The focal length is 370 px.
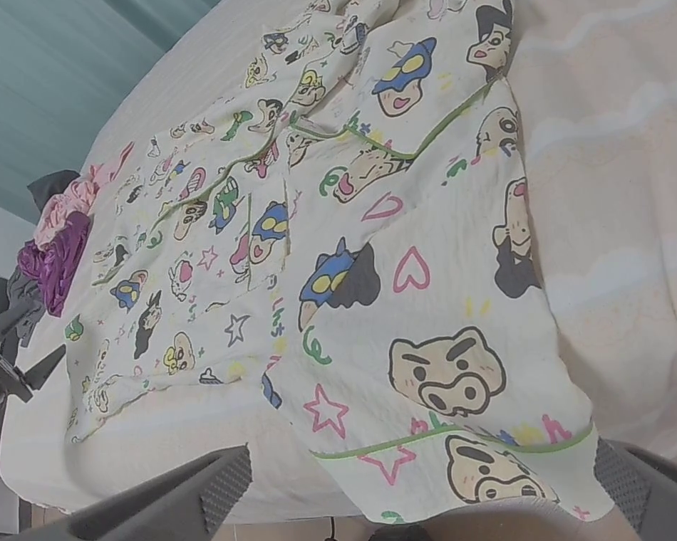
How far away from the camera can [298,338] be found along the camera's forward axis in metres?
0.210

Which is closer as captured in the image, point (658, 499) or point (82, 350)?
point (658, 499)

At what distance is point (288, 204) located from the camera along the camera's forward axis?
262mm

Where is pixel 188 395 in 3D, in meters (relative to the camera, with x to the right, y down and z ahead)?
(-0.118, 0.094, 0.274)

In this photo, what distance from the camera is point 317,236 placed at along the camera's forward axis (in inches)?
8.98

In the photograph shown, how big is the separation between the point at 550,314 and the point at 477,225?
0.053 m

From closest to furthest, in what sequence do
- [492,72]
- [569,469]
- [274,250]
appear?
[569,469]
[492,72]
[274,250]

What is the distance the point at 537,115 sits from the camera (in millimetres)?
167

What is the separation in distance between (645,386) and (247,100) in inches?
17.35

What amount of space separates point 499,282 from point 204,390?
21.8 cm

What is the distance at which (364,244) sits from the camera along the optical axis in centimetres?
20.2

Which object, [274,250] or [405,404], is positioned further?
[274,250]

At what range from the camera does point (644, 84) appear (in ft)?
0.438

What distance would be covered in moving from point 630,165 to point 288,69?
345 mm

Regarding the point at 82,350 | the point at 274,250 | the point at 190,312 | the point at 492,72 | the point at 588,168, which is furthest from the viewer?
the point at 82,350

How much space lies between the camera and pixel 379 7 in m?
0.292

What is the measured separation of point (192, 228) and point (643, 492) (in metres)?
0.379

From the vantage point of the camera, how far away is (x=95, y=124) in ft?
5.842

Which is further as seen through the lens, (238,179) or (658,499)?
(238,179)

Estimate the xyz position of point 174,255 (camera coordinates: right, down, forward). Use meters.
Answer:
(-0.165, -0.014, 0.364)

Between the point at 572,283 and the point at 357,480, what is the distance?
141mm

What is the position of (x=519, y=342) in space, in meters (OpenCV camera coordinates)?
(0.073, 0.030, 0.138)

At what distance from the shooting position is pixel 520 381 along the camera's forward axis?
13.1 cm
